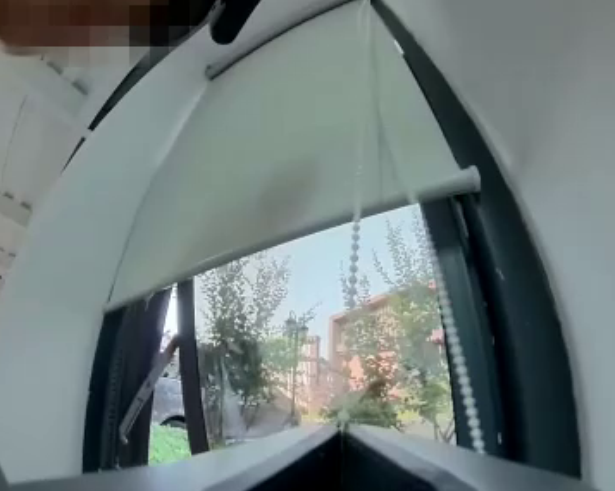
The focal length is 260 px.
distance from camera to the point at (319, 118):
433 mm
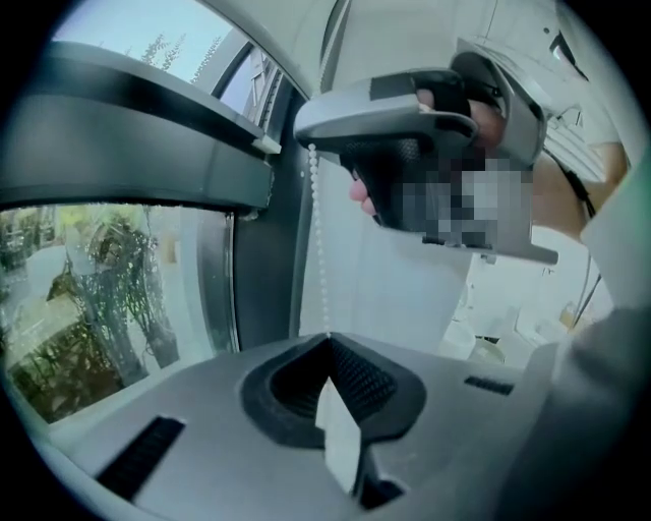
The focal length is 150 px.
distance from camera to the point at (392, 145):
93 mm
